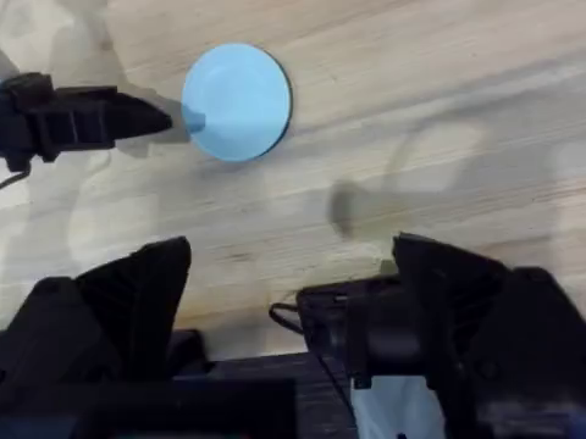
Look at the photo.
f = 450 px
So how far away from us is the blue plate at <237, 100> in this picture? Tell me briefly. About 0.442 meters from the camera.
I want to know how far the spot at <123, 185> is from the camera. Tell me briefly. Roughly 0.494 meters from the viewpoint.
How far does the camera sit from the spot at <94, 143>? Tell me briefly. Roughly 0.356 meters.
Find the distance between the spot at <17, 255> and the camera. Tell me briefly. 0.544 meters from the camera.
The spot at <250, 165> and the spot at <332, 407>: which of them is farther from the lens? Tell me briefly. I'd go with the spot at <332, 407>.
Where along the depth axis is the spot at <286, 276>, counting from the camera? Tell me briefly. Estimated at 0.464 meters.
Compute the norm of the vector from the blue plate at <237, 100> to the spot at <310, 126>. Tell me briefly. approx 0.078 meters
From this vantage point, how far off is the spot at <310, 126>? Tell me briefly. Approximately 0.434 meters.
